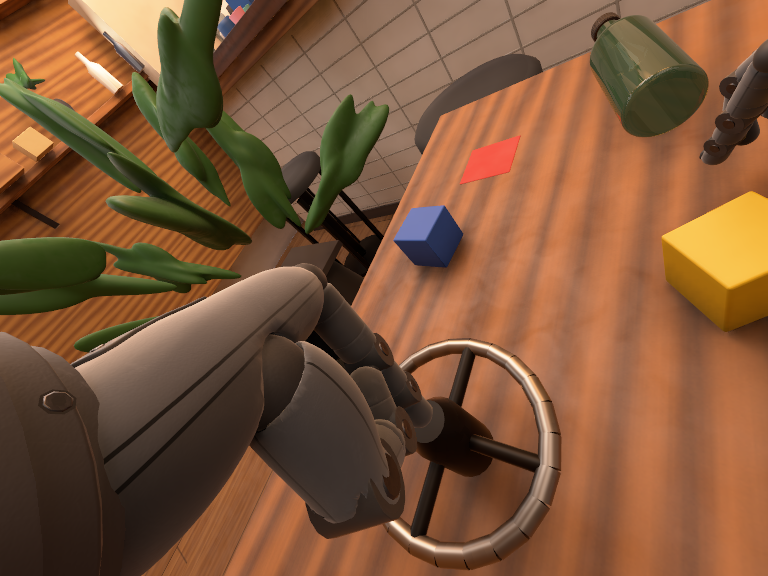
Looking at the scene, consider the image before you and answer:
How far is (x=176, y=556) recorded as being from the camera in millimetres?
1562

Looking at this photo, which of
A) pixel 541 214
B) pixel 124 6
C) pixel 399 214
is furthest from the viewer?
pixel 124 6

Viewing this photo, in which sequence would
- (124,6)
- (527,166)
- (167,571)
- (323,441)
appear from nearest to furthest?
1. (323,441)
2. (527,166)
3. (167,571)
4. (124,6)

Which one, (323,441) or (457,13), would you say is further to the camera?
(457,13)

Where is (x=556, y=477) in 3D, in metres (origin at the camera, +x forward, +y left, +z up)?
(0.175, -0.091, -0.100)

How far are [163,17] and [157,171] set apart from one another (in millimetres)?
1709

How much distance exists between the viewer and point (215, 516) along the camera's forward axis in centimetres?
155.8

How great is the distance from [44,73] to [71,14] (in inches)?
14.68

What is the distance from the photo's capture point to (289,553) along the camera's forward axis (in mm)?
318

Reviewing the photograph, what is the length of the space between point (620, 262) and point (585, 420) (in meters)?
0.14

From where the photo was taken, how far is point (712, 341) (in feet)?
0.73

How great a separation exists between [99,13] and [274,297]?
2509 mm

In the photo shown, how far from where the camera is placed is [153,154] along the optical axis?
6.610ft

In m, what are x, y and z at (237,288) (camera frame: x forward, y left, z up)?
(0.097, 0.043, 0.000)

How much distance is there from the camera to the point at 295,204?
8.189 ft

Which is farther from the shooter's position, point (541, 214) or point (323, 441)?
point (541, 214)

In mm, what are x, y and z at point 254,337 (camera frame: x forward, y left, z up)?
(80, 31, -12)

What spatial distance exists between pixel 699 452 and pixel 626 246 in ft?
0.55

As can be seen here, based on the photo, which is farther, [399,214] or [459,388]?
[399,214]

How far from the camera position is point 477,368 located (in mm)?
311

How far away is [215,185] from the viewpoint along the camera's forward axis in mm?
1260

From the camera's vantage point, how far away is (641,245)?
0.28 m

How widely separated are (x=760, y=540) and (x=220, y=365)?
26.8cm
